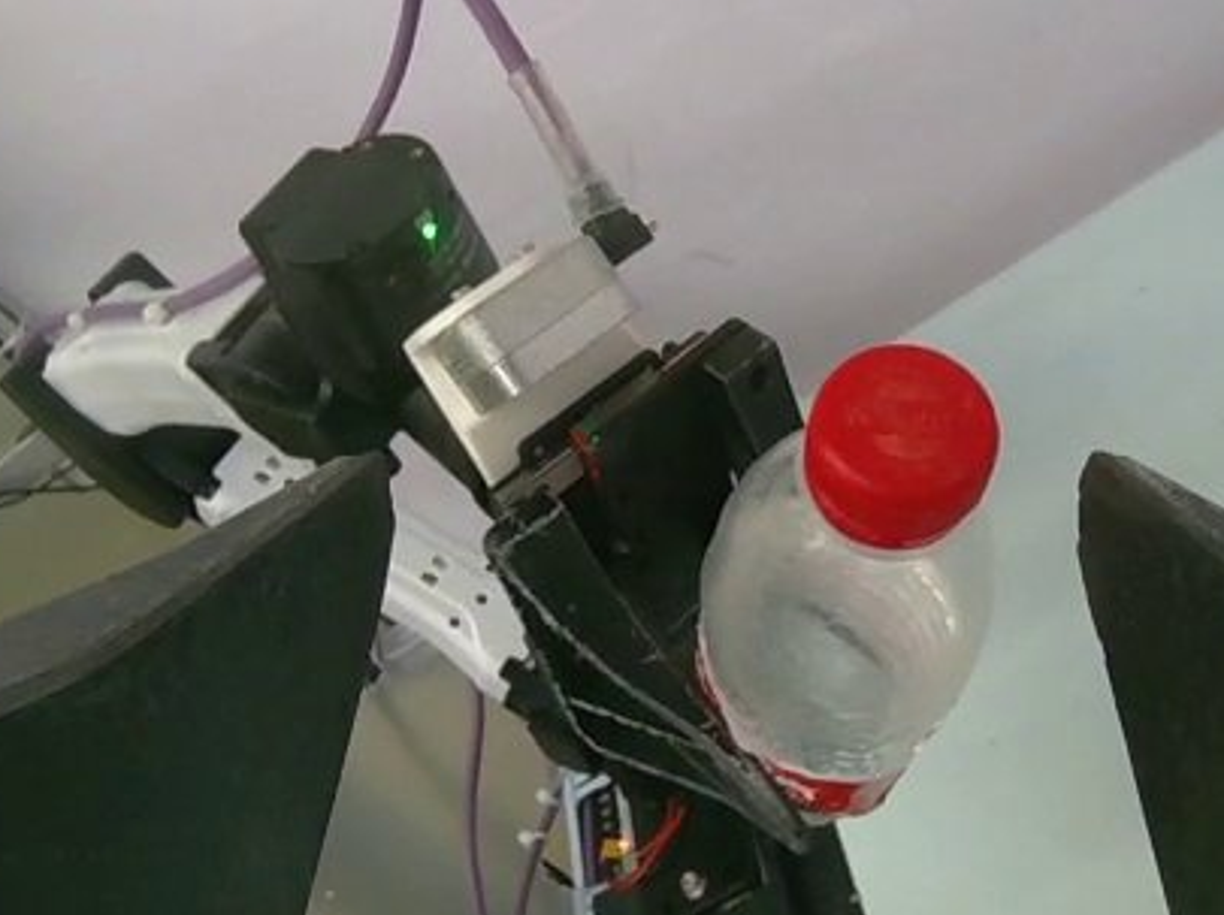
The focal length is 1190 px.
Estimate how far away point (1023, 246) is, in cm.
95.6
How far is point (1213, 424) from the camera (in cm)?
69.1
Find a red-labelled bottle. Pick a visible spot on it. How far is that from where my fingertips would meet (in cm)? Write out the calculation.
Where the fingertips would meet: at (732, 476), depth ≈ 14.9 cm
Red-labelled bottle: at (865, 493), depth ≈ 19.5 cm
Ahead = object depth - fingertip depth = 19.5 - 14.9 = 4.6 cm
Right of the fingertips ≈ 2.2 cm
Down from the fingertips ≈ 0.8 cm
Straight-line distance = sqrt(ahead^2 + right^2 + down^2) = sqrt(4.6^2 + 2.2^2 + 0.8^2) = 5.2 cm
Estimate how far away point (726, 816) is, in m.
0.662
